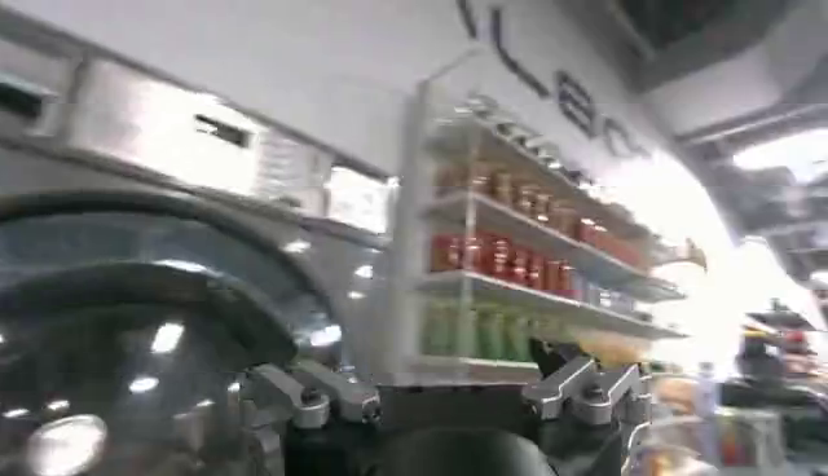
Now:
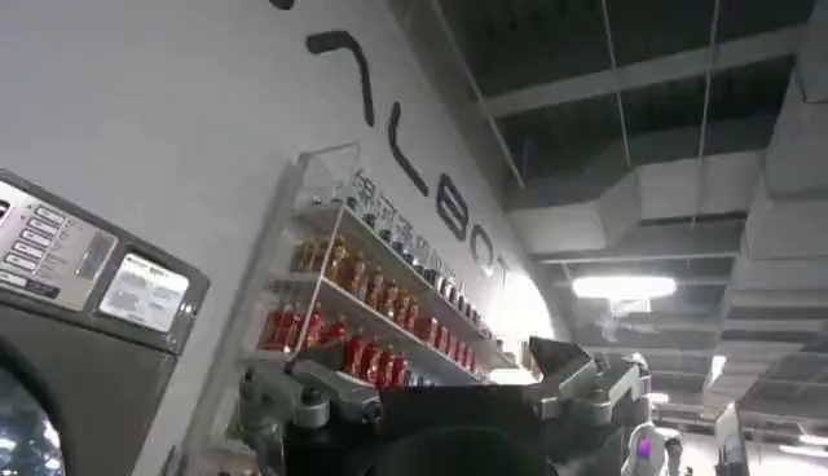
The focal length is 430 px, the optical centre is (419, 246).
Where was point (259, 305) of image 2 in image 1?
[419, 234]
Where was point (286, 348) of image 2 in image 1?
[454, 269]
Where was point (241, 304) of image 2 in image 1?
[402, 238]
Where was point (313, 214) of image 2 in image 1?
[444, 136]
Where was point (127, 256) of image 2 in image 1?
[333, 169]
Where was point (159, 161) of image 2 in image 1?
[303, 122]
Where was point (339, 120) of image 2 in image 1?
[444, 40]
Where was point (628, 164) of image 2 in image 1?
out of view
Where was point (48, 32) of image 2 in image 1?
[194, 32]
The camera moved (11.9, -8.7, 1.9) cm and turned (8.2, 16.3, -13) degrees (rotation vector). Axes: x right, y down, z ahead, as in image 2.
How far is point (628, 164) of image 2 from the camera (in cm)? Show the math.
In image 1: out of view, so can't triangulate
Depth ≈ 443.0 cm
